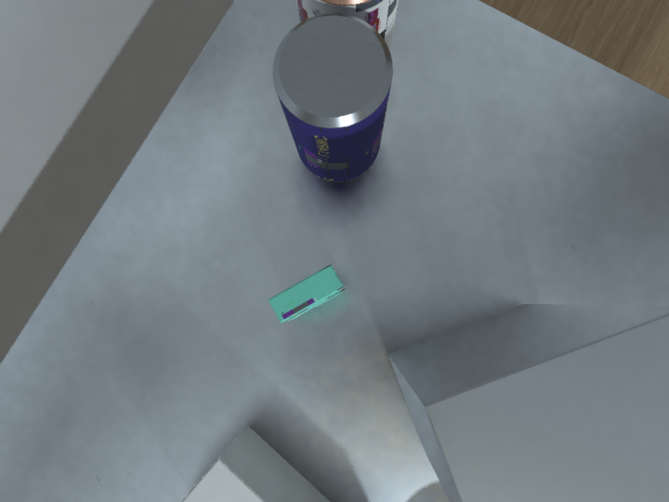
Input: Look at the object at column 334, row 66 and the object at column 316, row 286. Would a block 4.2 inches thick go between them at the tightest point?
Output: No.
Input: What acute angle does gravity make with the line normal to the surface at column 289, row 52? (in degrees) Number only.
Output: 0
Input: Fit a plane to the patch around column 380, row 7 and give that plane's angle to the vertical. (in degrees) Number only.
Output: 0
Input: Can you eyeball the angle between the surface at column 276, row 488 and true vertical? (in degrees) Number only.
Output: 0
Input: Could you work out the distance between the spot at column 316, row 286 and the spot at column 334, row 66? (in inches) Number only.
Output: 4.9
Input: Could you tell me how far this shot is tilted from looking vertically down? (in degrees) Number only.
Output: 7
